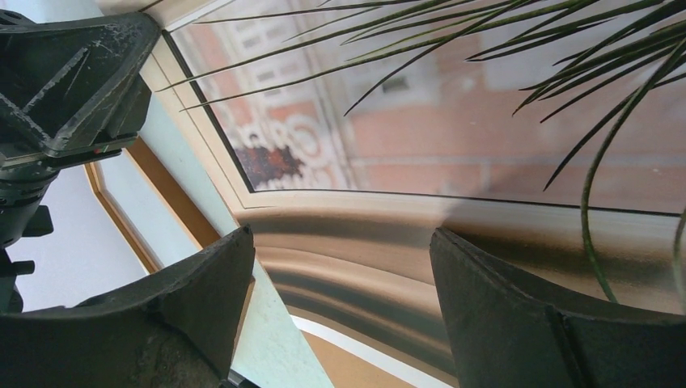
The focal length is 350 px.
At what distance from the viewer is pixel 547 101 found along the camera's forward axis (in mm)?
101

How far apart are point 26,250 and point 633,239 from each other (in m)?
0.96

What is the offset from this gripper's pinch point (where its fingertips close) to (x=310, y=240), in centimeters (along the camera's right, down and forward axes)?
(-2.1, 1.3, 7.4)

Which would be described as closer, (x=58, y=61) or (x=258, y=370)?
(x=58, y=61)

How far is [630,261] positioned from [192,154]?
0.30 m

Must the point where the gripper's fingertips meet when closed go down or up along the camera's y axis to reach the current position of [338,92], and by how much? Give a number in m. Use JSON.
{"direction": "up", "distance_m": 0.062}

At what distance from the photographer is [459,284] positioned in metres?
0.11

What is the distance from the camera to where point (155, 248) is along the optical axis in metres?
0.57

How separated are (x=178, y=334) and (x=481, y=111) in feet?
0.36

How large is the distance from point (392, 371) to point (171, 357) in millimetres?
181

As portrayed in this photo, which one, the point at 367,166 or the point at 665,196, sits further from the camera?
the point at 367,166

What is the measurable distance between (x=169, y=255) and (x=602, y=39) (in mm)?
565

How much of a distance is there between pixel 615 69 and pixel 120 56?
0.21 metres

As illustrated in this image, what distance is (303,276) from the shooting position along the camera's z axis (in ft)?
0.81

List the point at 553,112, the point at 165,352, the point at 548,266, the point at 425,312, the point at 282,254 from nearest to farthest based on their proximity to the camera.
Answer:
the point at 165,352 < the point at 553,112 < the point at 548,266 < the point at 425,312 < the point at 282,254

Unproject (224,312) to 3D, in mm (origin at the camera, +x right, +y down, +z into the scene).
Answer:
(-39, 38, 112)

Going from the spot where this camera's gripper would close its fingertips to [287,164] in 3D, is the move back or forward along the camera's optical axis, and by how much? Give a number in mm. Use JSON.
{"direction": "forward", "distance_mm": 53}

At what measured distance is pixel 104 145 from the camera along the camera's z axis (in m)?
0.21

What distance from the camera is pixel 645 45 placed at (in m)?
0.08

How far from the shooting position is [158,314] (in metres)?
0.07

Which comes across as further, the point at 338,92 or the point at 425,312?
the point at 425,312

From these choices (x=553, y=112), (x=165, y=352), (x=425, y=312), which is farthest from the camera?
(x=425, y=312)

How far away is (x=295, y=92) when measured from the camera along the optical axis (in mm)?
173

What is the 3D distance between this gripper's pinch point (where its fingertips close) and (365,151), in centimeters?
3.9

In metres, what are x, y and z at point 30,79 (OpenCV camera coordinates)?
(-0.167, -0.061, 0.183)

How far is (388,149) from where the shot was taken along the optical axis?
14.8cm

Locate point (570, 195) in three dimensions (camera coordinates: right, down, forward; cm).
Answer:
(7.0, 0.0, 10.8)
